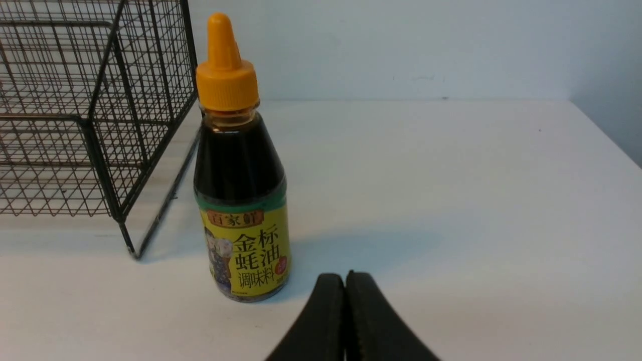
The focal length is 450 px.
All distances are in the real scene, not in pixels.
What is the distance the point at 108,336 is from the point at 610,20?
0.613 m

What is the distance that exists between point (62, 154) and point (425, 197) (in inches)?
14.37

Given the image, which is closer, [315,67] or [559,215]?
[559,215]

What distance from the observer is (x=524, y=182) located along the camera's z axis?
45.0 cm

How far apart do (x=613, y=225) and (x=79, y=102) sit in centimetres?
59.7

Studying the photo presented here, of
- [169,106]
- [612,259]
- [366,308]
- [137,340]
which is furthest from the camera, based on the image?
[169,106]

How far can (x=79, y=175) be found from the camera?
44.7 centimetres

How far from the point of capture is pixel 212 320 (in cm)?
31.1

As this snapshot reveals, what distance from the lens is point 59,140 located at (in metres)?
0.497

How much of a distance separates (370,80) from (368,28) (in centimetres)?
6.7

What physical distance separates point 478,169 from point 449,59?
0.572ft

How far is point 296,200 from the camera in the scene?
425mm

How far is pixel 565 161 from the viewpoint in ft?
1.584

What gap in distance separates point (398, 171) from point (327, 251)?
0.140m

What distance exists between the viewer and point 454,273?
0.349 metres

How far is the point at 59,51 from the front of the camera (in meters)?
0.524

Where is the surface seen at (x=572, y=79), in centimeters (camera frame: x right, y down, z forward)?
(31.0, -14.0, 58.8)

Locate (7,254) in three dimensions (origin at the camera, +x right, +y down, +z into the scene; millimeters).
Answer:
(-256, 52, 361)

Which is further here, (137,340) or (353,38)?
(353,38)

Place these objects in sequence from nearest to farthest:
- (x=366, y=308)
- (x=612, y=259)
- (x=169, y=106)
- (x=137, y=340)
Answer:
1. (x=366, y=308)
2. (x=137, y=340)
3. (x=612, y=259)
4. (x=169, y=106)

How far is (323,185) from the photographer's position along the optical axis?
444 millimetres

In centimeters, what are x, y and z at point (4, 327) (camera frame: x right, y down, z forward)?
(-21.8, 9.3, 30.4)
